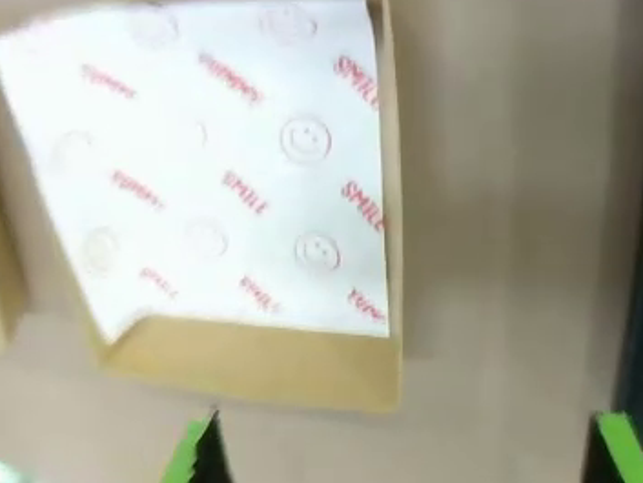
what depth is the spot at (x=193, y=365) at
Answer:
26.6 cm
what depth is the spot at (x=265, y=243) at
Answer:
25.2 cm
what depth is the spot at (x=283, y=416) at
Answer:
29.2 cm
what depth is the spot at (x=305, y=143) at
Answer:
22.8 cm
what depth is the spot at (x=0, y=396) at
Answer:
35.3 cm
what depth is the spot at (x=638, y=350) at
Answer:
19.9 cm
